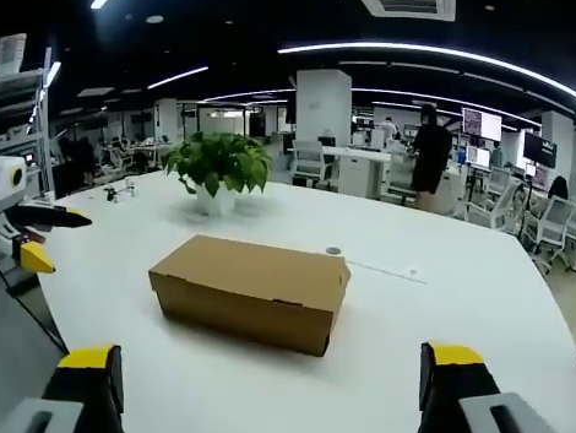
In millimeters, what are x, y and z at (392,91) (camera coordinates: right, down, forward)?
(2549, -3021, 5340)

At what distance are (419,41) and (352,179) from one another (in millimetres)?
2524

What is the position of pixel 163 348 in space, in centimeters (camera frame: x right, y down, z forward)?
(-18.7, 20.0, 32.1)

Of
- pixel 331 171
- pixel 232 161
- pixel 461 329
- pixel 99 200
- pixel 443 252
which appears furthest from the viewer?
pixel 331 171

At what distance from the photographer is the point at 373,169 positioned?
3.25 metres

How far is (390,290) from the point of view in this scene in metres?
0.50

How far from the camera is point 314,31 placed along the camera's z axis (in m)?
3.20

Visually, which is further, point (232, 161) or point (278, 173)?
point (278, 173)

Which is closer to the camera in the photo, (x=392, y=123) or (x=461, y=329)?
(x=461, y=329)

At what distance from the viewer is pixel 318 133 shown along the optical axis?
5.67 metres

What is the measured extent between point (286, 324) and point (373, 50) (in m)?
5.17

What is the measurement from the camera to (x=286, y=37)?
3.45 m

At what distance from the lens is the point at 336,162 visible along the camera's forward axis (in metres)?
3.68

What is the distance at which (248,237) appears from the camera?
0.73 meters

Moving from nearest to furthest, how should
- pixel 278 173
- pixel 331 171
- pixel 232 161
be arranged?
pixel 232 161 < pixel 331 171 < pixel 278 173

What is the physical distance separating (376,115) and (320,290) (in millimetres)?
6222

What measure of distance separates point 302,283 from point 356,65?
578.6 cm

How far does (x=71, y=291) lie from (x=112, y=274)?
4.53 inches

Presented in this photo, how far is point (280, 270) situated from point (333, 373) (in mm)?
177

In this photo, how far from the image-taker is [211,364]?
1.009 ft

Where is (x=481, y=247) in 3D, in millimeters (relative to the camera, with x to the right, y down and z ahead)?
(664, 89, 699)

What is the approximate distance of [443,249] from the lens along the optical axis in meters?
0.68
